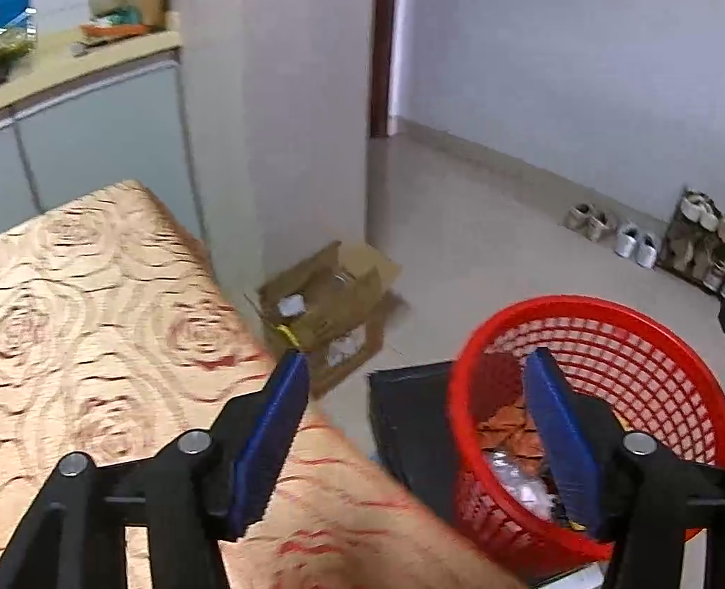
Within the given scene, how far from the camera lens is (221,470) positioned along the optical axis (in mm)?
75

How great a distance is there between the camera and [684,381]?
0.26 metres

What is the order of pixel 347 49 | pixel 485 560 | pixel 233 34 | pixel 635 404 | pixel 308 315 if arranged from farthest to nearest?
pixel 308 315
pixel 347 49
pixel 233 34
pixel 635 404
pixel 485 560

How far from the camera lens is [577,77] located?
4.808ft

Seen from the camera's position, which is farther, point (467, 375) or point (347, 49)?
point (347, 49)

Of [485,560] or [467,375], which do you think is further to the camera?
[467,375]

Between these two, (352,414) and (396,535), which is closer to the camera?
(396,535)

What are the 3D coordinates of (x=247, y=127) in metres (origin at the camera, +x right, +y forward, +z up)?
(-0.213, 0.725, 0.292)

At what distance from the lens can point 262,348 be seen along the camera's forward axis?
268mm

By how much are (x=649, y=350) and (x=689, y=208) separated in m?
1.34

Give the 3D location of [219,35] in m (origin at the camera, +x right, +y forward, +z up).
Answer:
(-0.268, 0.648, 0.447)

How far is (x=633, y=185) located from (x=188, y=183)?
5.415 feet

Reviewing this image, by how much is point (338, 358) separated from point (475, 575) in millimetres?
860

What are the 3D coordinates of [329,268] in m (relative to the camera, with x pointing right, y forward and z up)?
(-0.078, 1.037, 0.061)

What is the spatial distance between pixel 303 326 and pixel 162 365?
67.3cm

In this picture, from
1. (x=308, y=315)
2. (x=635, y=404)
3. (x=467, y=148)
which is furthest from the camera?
(x=467, y=148)

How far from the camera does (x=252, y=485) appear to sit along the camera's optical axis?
7.7cm

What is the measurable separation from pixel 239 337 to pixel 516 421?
0.20 meters

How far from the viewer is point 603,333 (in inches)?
12.25

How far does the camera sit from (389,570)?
168 mm

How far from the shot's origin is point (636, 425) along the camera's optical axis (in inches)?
12.10

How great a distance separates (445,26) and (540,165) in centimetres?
81.1

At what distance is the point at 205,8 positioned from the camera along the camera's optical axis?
638 mm
